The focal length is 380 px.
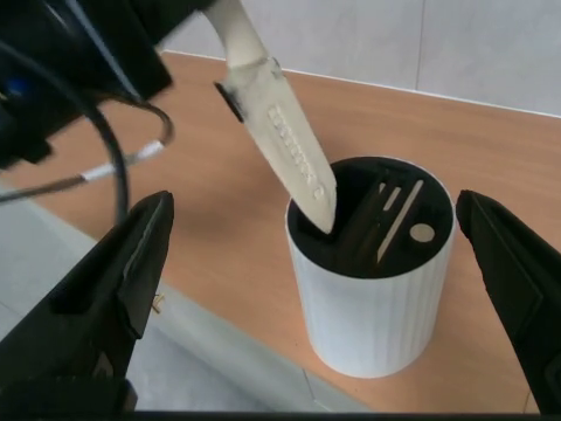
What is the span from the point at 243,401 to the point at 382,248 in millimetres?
1069

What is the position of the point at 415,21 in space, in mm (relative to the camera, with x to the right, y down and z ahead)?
(239, -334, 662)

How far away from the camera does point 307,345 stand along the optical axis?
45.9 centimetres

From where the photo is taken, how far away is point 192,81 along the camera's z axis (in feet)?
3.37

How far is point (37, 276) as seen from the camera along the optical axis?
1059mm

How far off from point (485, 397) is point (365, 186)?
0.815 feet

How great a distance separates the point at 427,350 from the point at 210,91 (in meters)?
0.79

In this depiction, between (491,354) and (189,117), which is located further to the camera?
(189,117)

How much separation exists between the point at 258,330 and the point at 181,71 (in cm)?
84.8

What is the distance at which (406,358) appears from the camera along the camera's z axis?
1.326ft

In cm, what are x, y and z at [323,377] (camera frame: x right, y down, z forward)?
(4.8, 18.7, 42.6)

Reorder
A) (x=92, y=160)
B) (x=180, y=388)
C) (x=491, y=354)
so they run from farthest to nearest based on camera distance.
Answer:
(x=180, y=388) → (x=92, y=160) → (x=491, y=354)

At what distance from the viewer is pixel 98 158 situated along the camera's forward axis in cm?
86.3

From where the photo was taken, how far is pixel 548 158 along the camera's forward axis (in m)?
0.59

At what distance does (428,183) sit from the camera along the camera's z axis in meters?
0.38

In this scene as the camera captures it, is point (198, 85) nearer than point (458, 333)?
No

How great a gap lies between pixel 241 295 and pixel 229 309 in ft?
0.08

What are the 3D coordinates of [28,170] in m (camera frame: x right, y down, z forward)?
(-0.571, -0.092, 0.872)

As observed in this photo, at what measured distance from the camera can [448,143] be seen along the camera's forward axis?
2.129ft

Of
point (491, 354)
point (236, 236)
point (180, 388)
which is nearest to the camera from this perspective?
point (491, 354)

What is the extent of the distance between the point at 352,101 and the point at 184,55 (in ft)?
1.84

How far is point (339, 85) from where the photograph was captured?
2.749 feet
